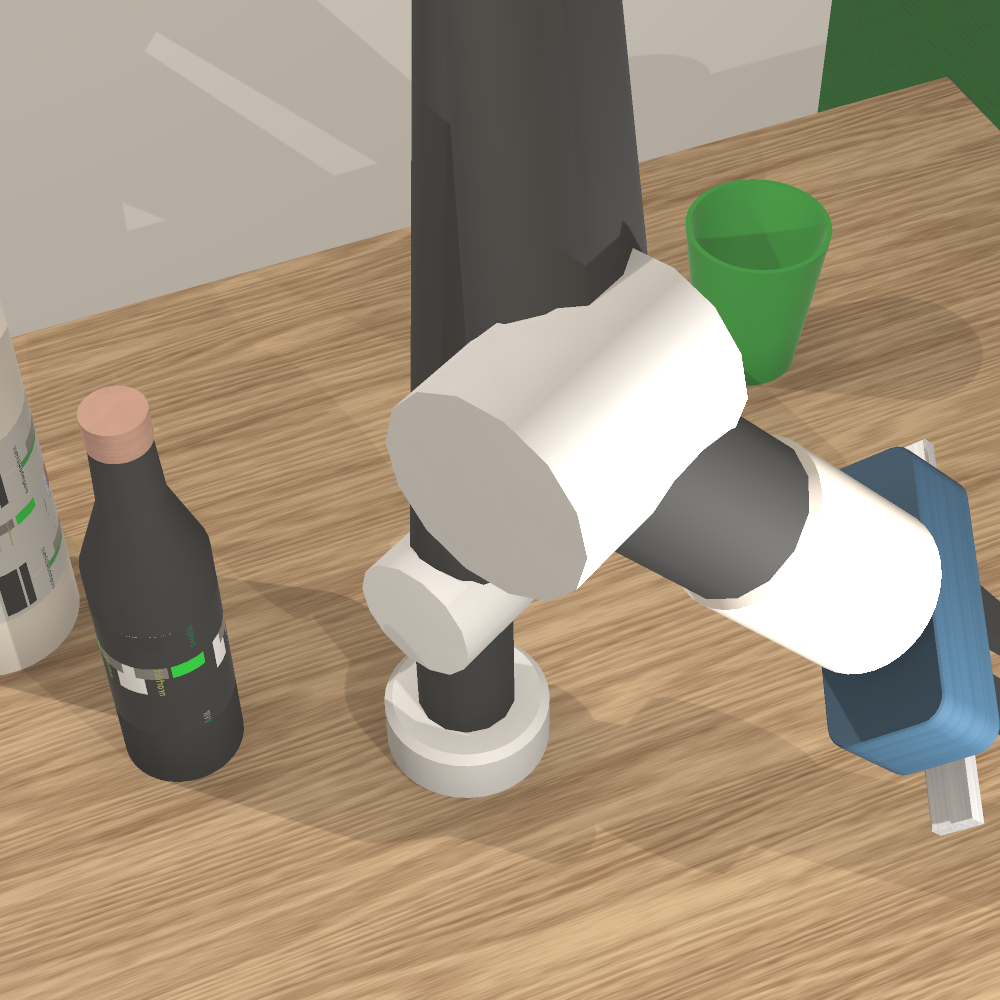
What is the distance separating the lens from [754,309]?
3.644 feet

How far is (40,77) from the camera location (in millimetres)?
1287

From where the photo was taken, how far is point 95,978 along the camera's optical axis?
91.0cm

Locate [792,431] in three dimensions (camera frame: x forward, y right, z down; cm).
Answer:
(114.0, 16.9, -4.0)

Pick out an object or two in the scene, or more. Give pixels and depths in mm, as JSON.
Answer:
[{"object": "bottle", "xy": [154, 600], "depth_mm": 880}]

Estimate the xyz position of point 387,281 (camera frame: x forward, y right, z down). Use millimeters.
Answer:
(1233, -70, -136)

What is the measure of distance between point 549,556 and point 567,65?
0.12m

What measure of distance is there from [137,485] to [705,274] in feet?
1.29

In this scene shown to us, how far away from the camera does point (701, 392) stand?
480 millimetres

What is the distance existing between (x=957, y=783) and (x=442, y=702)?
1.327 ft

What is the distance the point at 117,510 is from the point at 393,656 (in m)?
0.22

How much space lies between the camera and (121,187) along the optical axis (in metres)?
1.37

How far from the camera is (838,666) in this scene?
566mm

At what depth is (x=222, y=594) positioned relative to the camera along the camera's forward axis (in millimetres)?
1064

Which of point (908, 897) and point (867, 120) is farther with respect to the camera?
point (867, 120)

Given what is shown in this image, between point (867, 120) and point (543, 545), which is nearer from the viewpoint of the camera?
point (543, 545)

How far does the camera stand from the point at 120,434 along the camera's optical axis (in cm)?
82.2
